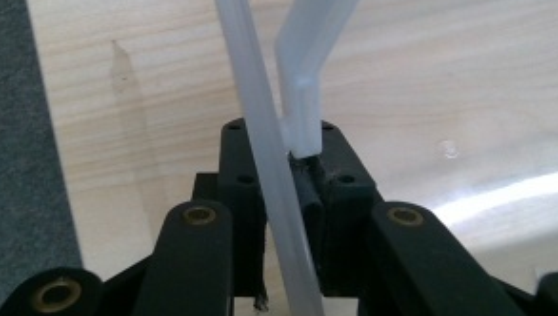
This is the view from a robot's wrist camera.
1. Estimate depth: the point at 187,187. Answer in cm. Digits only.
15.8
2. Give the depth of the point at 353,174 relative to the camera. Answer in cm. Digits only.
8.5
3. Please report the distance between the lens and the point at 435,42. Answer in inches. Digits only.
6.6
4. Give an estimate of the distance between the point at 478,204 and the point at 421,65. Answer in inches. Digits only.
2.3
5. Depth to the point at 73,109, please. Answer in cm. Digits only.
15.4
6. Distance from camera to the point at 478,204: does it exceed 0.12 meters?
yep
